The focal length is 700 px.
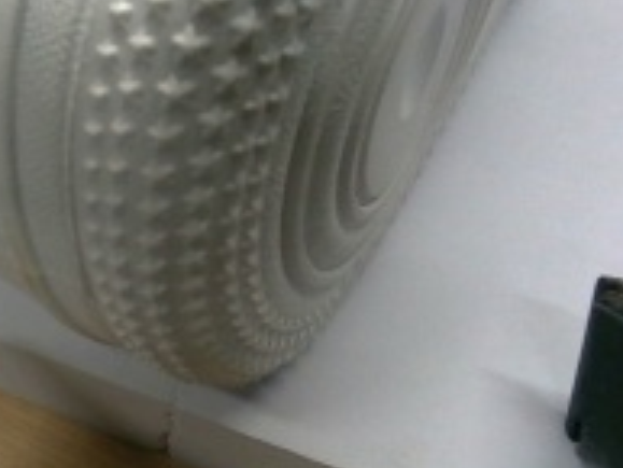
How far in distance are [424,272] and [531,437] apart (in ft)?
0.102

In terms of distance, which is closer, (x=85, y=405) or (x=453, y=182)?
(x=85, y=405)

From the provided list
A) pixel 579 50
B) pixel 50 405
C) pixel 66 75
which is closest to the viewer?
pixel 66 75

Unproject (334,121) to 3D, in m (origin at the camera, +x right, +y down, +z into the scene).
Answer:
(0.002, -0.010, 0.066)

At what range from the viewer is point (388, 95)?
7.6 centimetres

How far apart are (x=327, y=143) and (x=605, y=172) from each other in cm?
9.3

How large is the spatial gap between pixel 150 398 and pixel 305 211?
46mm

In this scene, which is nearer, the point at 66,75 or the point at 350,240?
the point at 66,75

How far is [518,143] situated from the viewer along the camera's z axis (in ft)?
0.486

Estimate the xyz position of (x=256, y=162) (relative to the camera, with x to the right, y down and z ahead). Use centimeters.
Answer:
(-0.5, -0.6, 5.8)

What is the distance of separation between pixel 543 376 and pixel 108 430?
0.068 m

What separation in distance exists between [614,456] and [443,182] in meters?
0.059

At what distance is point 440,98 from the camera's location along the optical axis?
11.1 cm

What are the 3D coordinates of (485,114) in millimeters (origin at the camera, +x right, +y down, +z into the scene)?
(34, -24, 154)

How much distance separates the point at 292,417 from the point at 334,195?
0.130 feet

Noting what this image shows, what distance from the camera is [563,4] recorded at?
18.6 cm

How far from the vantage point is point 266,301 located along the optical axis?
0.245 ft

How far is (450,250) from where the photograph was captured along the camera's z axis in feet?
0.415

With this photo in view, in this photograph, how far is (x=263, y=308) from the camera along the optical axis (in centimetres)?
7.4

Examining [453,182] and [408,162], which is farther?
[453,182]

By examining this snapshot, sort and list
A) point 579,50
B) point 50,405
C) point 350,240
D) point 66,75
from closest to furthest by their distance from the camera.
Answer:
point 66,75 < point 350,240 < point 50,405 < point 579,50

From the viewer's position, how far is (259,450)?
100 mm

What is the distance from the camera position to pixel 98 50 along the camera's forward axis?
4.8 cm
